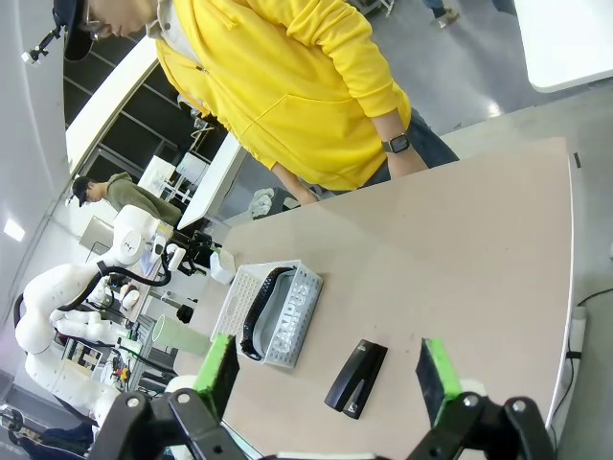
(1) For the surface at 587,97 and the surface at 140,18, whose distance to the camera is larger?
Solution: surface at 587,97
(2) Am I right that the surface at 73,96 is closer to the camera than the surface at 246,280, or not? Write 1 for yes and 0 for no.
Solution: 0
(3) Which of these is closer to the viewer: the surface at 33,386 or the surface at 365,352?
Solution: surface at 365,352
(4) The surface at 209,302 — depth? [m] Leave out the unit.
Solution: 1.183
(5) I need the actual distance from the surface at 209,302 to the surface at 140,18, not the on-screen one. [m] Leave out the unit.
Solution: 0.923
(6) Can you estimate how far the surface at 246,280 is from the surface at 587,97? [m] Leave out the unit.
Solution: 1.672
